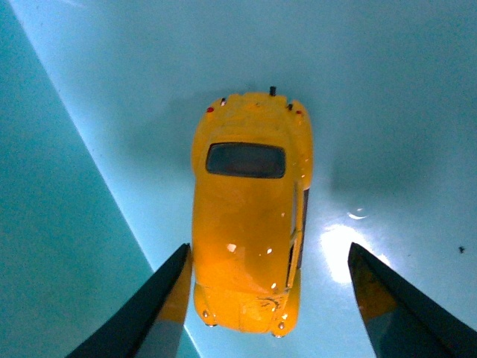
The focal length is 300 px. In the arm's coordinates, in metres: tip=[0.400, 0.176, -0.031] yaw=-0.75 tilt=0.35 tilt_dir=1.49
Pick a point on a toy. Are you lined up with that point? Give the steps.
Toy: at (250, 224)
Where the gripper would land: (264, 245)
Error right in the picture ≈ -0.003 m
Error up in the picture ≈ 0.011 m
Picture right, in the arm's axes = (cos(yaw), sin(yaw)) = (cos(-0.75), sin(-0.75)) = (0.732, -0.682)
Picture up, in the arm's axes = (-sin(yaw), cos(yaw)) = (0.682, 0.732)
Move = error right × picture right + error up × picture up = -0.003 × (0.732, -0.682) + 0.011 × (0.682, 0.732) = (0.005, 0.010) m
Target = tip + move = (0.400, 0.176) + (0.005, 0.010) = (0.405, 0.186) m
Length of the move = √(0.005² + 0.010²) = 0.011 m
Lined up (within 0.02 m)? 0.011 < 0.02, so yes
